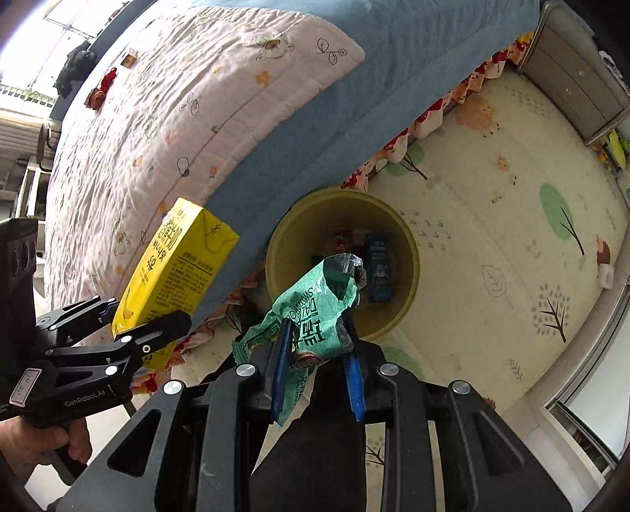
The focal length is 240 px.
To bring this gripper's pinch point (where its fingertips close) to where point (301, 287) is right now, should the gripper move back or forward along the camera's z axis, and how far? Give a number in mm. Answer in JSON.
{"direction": "back", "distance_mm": 19}

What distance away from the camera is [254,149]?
25.6 centimetres

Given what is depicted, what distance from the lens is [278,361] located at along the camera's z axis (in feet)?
0.274

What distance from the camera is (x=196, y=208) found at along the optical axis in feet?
0.436

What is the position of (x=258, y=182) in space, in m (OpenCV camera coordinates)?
(-0.076, -0.113, 0.314)

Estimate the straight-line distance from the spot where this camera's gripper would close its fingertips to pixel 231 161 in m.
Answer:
0.210

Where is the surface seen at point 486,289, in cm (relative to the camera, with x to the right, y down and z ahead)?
(49.1, 7.1, 55.8)

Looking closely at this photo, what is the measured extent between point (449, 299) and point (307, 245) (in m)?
0.420

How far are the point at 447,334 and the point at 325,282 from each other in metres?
0.646

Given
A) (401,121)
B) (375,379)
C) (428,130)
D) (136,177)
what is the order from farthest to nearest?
(428,130) → (401,121) → (136,177) → (375,379)

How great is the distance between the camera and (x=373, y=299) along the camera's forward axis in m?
0.594

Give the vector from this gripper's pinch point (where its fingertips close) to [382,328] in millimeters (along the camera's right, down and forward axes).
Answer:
(119, 76, 273)

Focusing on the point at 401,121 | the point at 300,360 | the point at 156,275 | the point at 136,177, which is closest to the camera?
the point at 300,360

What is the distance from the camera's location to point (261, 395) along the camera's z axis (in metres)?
0.068

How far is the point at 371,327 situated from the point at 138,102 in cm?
60.5

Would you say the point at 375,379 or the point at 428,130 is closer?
the point at 375,379

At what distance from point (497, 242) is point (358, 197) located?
471 millimetres

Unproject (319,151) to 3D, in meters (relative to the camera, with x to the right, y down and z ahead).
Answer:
(0.009, -0.173, 0.340)

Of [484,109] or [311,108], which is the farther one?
[484,109]

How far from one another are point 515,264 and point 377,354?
0.718 meters

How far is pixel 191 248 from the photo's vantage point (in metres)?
0.135

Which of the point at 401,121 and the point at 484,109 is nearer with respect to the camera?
the point at 401,121

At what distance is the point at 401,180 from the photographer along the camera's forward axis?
2.093ft

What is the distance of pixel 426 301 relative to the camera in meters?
0.615

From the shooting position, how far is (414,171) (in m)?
0.626

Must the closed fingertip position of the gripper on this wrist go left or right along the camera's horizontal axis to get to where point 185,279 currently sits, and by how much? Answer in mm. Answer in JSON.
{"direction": "left", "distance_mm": 83}

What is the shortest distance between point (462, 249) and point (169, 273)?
68.2 centimetres
